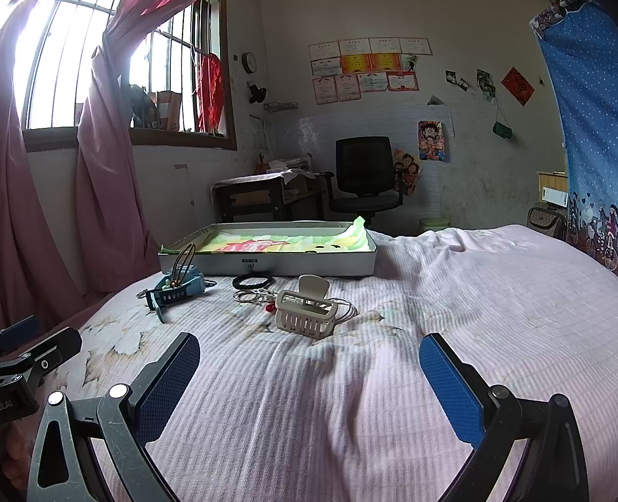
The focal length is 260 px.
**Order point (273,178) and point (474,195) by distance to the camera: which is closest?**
point (273,178)

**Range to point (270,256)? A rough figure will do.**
36 centimeters

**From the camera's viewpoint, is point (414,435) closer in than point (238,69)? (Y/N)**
Y

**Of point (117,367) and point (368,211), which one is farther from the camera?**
point (368,211)

